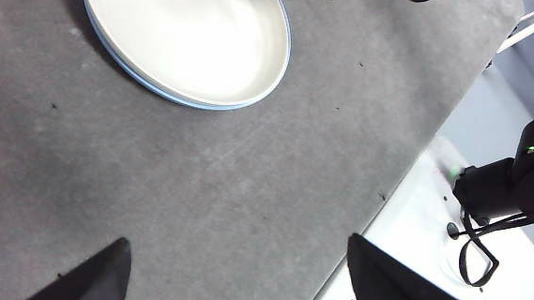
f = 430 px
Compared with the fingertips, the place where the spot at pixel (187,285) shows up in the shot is lower.
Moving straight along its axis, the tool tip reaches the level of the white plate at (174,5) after 313 millimeters.
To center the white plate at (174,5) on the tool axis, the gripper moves 63 millimeters left and 55 millimeters up.
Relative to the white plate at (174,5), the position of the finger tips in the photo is lower.
